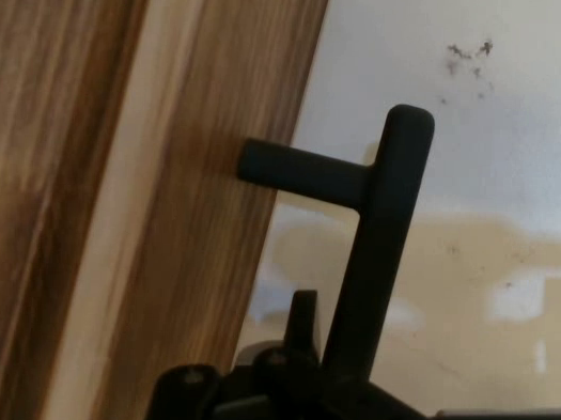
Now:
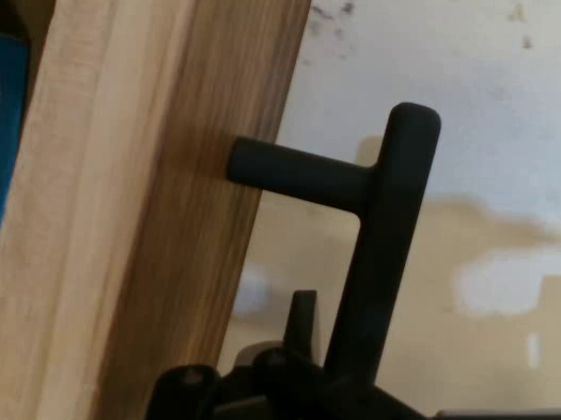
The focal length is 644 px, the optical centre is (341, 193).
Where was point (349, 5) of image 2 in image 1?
[490, 46]
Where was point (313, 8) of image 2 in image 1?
[453, 48]
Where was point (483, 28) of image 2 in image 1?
out of view
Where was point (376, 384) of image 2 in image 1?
out of view
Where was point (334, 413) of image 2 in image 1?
on the gripper
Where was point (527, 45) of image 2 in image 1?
out of view
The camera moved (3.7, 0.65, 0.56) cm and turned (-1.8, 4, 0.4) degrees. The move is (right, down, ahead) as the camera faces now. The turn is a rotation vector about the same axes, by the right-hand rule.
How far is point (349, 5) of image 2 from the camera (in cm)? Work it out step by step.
In image 1: (490, 46)
Lens distortion: small
Without the rotation = (490, 46) rotated by (1.8, -4, -0.4) degrees = (443, 26)
Shift in x = 443 - 349 = 94 px
Pixels from centre = 443 - 341 = 102 px
Depth = (focal length * move right - pixels from centre * move ahead) / shift = (644 * 3.7 - 102 * 0.56) / 94 = (2382.8 - 57.12) / 94 = 2325.68 / 94 = 24.7 cm
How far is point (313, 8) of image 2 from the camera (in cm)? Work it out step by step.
In image 1: (453, 48)
Lens distortion: small
Without the rotation = (453, 48) rotated by (1.8, -4, -0.4) degrees = (407, 27)
Shift in x = 407 - 313 = 94 px
Pixels from centre = 407 - 341 = 66 px
Depth = (focal length * move right - pixels from centre * move ahead) / shift = (644 * 3.7 - 66 * 0.56) / 94 = (2382.8 - 36.96) / 94 = 2345.84 / 94 = 25.0 cm
